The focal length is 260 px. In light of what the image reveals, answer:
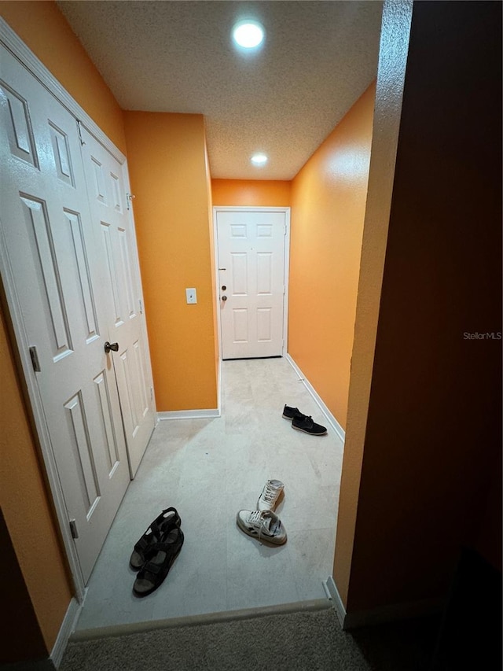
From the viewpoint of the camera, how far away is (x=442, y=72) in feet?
1.81

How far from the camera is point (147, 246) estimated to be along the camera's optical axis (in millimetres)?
1956

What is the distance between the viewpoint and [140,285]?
1957 mm

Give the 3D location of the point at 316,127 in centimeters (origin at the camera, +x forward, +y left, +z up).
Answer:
(199, -50, 161)

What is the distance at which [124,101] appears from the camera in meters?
1.63

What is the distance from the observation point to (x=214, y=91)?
1550 mm

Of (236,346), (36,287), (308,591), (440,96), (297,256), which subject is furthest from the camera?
(236,346)

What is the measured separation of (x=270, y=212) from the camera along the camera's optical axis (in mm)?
3371

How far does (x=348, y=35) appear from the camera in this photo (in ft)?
3.90

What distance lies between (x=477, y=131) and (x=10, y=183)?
125 cm

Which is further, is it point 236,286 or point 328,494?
point 236,286

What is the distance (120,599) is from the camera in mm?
1057

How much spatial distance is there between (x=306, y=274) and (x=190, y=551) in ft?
8.20

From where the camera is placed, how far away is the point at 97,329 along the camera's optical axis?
4.19 ft

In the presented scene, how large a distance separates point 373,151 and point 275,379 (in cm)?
269

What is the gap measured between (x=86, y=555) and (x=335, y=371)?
6.17 feet

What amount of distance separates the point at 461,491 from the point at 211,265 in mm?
1917

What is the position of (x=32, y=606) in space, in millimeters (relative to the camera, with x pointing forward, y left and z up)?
(783, 668, -825)

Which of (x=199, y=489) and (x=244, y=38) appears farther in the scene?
(x=199, y=489)

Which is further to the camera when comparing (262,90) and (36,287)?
(262,90)

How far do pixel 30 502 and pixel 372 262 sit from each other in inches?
49.5

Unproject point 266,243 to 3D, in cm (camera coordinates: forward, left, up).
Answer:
(346, -20, 124)

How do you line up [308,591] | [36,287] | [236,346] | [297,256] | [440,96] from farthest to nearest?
1. [236,346]
2. [297,256]
3. [308,591]
4. [36,287]
5. [440,96]
